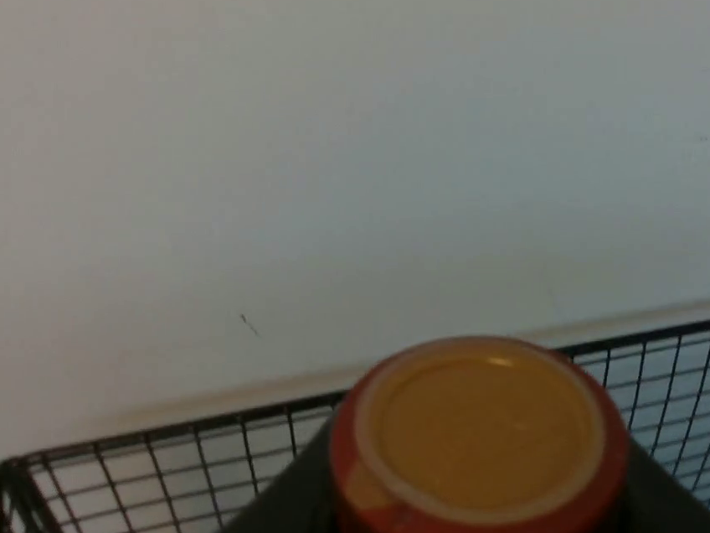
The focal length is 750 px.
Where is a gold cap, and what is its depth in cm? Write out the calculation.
Location: (479, 430)
Edges: (330, 450), (628, 450)
Size in the image = 628 - 330 = 298 px
Actual size ≈ 3.4 cm
Depth = focal length * actual size / size in the image = 750 * 3.4 / 298 = 8.6 cm
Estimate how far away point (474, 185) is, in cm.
25.9
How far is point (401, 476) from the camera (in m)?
0.080
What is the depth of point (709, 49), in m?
0.252
